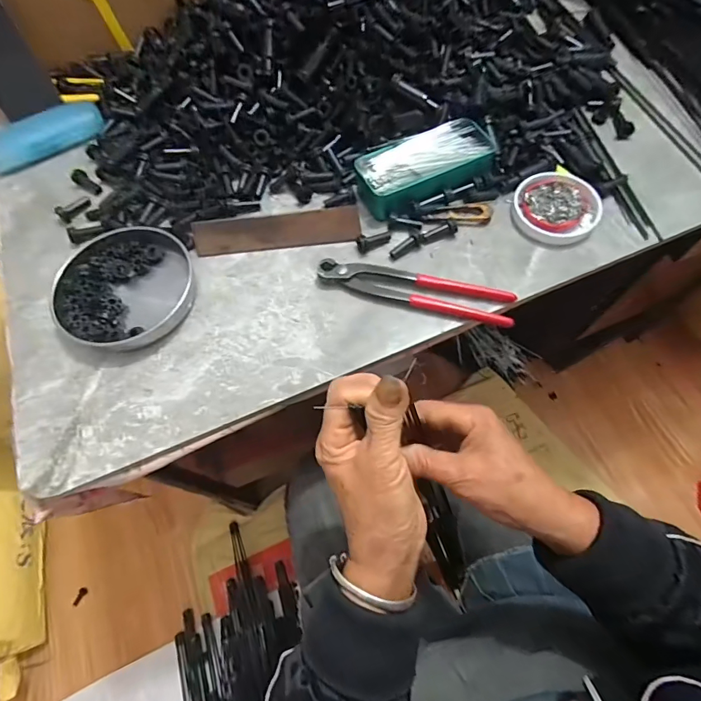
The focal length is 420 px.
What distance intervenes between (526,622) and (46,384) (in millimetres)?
532

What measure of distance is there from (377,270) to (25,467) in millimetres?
380

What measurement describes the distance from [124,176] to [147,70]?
0.684ft

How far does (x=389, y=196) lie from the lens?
460 millimetres

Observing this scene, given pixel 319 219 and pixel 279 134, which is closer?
pixel 319 219

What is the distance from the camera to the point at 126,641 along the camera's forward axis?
1024 millimetres

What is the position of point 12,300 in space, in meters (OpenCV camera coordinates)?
(-0.367, -0.054, 0.457)

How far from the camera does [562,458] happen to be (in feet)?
3.73

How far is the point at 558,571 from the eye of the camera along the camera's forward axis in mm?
303

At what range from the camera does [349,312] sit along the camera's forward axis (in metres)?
0.43

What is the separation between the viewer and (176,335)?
431 mm

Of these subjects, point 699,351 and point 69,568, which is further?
point 699,351

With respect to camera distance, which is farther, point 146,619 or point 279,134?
point 146,619

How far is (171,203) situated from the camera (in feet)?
1.60

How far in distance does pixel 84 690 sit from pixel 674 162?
4.997 feet

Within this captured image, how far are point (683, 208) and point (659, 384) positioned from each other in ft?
3.39

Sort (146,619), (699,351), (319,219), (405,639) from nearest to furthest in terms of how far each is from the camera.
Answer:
(405,639)
(319,219)
(146,619)
(699,351)

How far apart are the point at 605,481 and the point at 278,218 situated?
1137 millimetres

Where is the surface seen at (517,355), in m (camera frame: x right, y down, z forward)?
(0.485, 0.015, 1.218)

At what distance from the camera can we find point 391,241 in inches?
18.34

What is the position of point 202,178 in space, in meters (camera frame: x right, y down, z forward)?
(-0.179, -0.208, 0.508)

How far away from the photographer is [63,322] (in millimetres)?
429

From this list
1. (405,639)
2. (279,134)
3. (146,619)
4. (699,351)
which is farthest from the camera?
(699,351)
